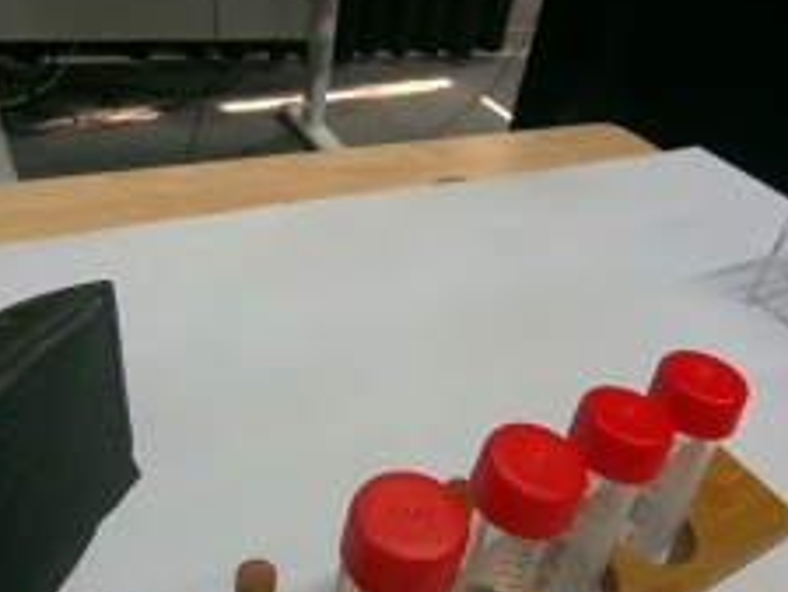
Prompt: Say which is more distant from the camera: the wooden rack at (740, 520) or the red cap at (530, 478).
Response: The wooden rack

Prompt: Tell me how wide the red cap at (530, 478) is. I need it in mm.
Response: 19mm

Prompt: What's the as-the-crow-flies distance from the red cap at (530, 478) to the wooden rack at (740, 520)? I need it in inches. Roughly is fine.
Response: 4in

